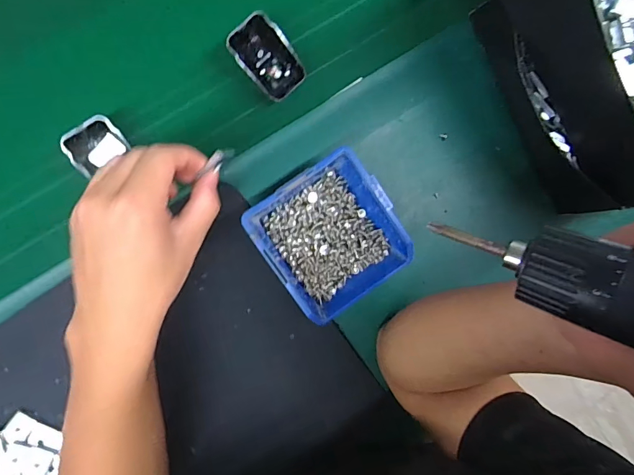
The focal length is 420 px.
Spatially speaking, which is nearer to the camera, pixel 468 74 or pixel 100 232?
pixel 100 232

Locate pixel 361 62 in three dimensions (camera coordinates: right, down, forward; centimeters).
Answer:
(4.5, -17.3, 41.4)

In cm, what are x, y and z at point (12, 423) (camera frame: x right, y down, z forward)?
(-27.5, 16.8, 39.1)

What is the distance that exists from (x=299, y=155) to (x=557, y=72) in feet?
0.76

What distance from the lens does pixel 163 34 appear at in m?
0.40

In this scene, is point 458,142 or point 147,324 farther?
point 458,142

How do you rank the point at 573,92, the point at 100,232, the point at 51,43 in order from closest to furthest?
the point at 100,232 → the point at 573,92 → the point at 51,43

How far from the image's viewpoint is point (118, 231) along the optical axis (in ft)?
0.82

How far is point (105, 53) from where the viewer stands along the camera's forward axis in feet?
1.30

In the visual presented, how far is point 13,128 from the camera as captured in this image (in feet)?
1.29

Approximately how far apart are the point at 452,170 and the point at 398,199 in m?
0.06

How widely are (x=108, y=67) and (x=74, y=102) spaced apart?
0.04 m

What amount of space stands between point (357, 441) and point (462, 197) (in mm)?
262

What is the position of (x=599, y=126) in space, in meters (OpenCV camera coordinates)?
(0.221, -0.087, 0.321)

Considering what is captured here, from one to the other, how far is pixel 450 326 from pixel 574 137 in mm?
220

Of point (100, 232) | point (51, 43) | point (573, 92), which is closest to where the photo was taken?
point (100, 232)

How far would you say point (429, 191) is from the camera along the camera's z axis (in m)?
0.43

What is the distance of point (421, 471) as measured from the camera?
1.036ft

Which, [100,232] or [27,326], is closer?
[100,232]

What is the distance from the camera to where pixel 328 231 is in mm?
403

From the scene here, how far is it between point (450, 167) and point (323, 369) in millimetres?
242

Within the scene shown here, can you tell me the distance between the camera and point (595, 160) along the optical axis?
0.35m

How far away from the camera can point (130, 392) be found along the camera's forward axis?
277mm
